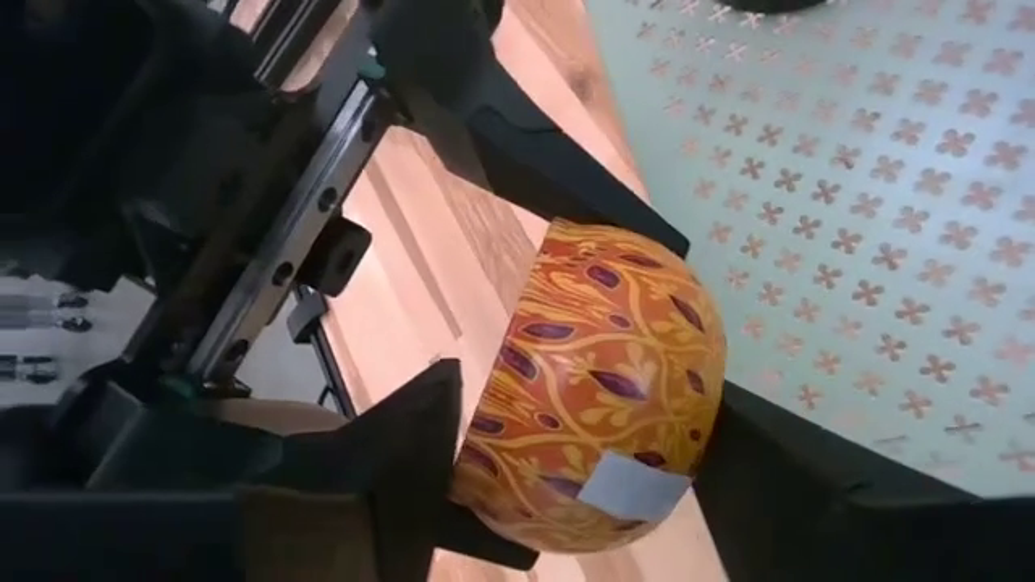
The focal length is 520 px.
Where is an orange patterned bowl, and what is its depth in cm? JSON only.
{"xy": [599, 406], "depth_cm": 7.6}
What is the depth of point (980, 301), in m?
0.134
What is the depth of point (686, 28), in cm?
18.1
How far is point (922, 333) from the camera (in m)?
0.140
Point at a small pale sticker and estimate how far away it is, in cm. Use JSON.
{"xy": [631, 490], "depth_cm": 7.9}
